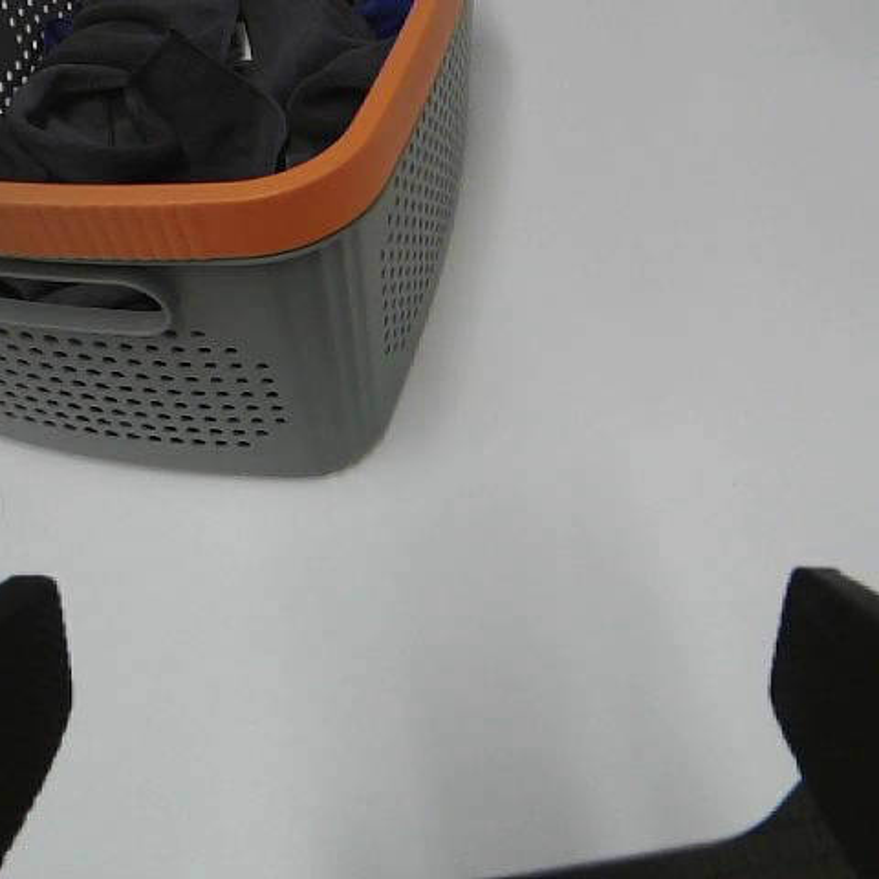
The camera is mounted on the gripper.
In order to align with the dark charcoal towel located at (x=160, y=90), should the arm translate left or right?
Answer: left
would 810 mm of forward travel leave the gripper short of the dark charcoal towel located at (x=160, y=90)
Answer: No.
